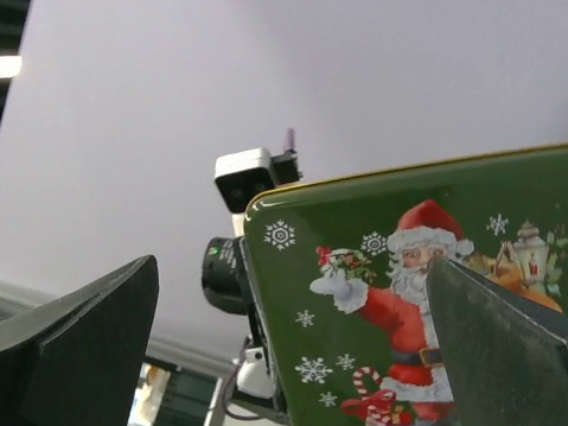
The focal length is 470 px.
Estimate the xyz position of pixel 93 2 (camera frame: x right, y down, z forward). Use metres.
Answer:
(-0.298, -0.328, 0.728)

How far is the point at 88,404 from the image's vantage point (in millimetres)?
100

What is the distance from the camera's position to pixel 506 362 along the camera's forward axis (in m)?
0.093

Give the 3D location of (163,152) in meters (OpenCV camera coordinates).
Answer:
(-0.207, -0.104, 0.806)

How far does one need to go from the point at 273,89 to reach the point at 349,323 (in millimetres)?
598

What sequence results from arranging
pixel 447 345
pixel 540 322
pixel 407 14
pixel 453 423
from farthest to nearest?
pixel 407 14 → pixel 453 423 → pixel 447 345 → pixel 540 322

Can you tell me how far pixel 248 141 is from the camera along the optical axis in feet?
2.622

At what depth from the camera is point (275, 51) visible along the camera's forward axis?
747 millimetres

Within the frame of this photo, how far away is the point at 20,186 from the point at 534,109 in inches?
35.40

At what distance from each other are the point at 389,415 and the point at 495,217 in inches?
4.57

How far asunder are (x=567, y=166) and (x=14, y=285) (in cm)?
94.6

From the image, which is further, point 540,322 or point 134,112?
point 134,112

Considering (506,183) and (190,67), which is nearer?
(506,183)

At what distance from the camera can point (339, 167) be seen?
81.0cm

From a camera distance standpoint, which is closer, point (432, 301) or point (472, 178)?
point (432, 301)

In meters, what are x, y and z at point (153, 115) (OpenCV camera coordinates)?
(-0.218, -0.163, 0.786)

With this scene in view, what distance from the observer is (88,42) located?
0.747 metres

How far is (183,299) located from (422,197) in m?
0.760

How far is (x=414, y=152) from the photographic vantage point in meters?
0.799

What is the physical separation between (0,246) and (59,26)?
1.346 ft

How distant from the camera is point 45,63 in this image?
0.758 metres

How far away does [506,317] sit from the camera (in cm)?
9.3

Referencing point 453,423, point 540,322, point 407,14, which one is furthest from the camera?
point 407,14
